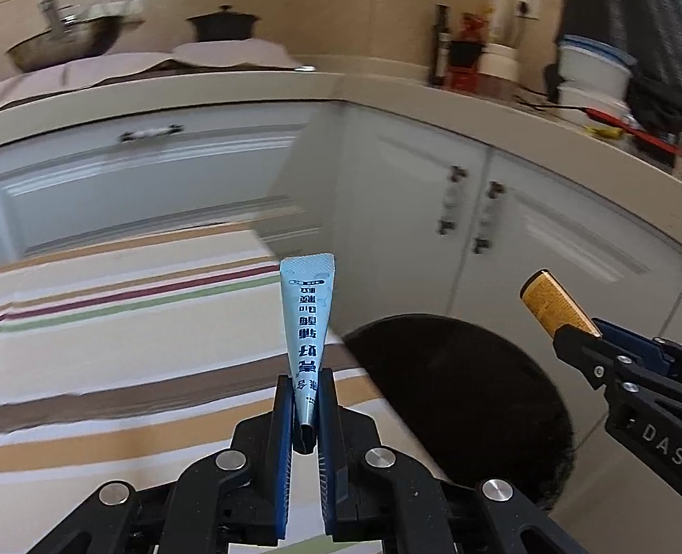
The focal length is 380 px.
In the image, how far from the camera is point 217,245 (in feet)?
1.34

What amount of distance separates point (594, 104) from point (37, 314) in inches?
38.47

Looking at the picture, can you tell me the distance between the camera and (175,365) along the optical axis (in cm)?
25.1

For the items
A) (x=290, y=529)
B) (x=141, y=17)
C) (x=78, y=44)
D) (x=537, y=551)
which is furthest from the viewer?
(x=141, y=17)

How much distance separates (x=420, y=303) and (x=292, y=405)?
65.9 cm

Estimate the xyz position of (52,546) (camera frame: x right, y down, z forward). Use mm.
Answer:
(-49, 47, 38)

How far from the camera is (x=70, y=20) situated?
56.3cm

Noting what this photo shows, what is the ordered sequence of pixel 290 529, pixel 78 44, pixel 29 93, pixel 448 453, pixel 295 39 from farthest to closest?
pixel 295 39
pixel 78 44
pixel 29 93
pixel 448 453
pixel 290 529

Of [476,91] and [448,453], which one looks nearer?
[448,453]

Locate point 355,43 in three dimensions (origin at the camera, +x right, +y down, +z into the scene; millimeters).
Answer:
(52, -612, 856)

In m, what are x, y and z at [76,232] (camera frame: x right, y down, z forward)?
(-0.517, -0.094, 0.607)

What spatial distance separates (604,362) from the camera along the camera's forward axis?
132 mm

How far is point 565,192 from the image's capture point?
0.43 meters

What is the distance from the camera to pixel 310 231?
3.062 feet

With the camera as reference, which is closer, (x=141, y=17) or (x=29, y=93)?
(x=29, y=93)

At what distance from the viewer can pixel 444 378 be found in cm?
46.1

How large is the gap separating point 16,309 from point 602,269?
0.68m

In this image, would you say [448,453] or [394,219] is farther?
[394,219]

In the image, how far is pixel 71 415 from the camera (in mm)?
193

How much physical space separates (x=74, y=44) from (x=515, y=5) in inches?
46.19

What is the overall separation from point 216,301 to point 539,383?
1.182 ft

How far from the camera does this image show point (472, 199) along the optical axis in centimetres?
57.0

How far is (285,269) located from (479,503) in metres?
0.12
